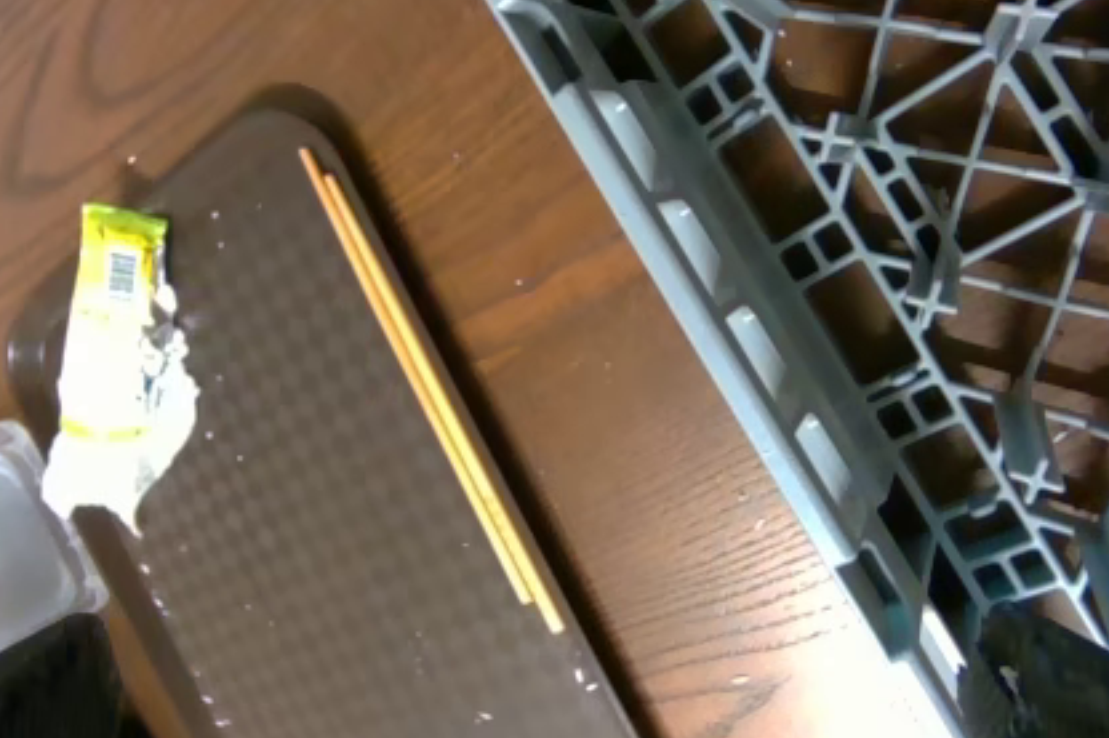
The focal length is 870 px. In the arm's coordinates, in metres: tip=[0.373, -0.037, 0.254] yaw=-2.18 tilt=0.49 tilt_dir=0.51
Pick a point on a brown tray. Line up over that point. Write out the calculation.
Brown tray: at (409, 723)
Spot straight below the gripper: (827, 330)
Gap right in the picture ≈ -0.200 m
Gap up in the picture ≈ -0.236 m
Picture right, in the arm's axes = (cos(yaw), sin(yaw)) = (cos(-2.18), sin(-2.18)) = (-0.572, -0.820)
Picture up, in the arm's axes = (-sin(yaw), cos(yaw)) = (0.820, -0.572)
Move = gap right × picture right + gap up × picture up = -0.200 × (-0.572, -0.820) + (-0.236) × (0.820, -0.572) = (-0.079, 0.299) m
New position = tip + move = (0.373, -0.037) + (-0.079, 0.299) = (0.294, 0.262) m
Distance to move = √((-0.079)² + 0.299²) = 0.309 m
Lined up already (within 0.02 m)? 0.309 ≥ 0.02, so no
